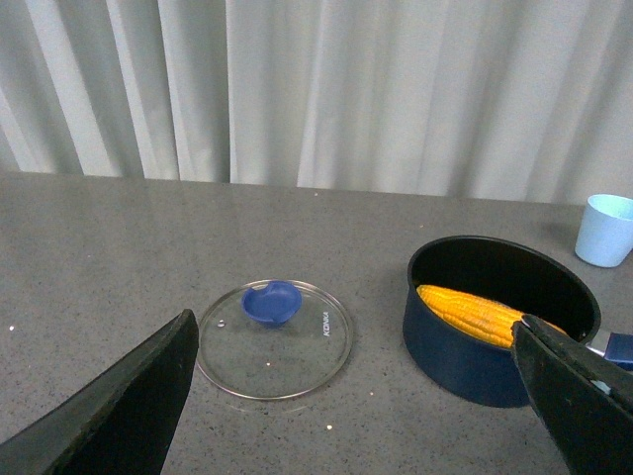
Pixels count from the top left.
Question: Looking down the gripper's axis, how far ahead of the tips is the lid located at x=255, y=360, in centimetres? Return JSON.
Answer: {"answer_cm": 20.3}

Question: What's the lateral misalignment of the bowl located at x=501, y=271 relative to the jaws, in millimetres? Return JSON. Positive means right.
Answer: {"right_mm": 200}

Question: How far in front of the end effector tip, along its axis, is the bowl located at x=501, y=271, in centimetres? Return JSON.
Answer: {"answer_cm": 28.8}

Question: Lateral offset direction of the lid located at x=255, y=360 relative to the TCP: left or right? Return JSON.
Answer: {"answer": "left"}

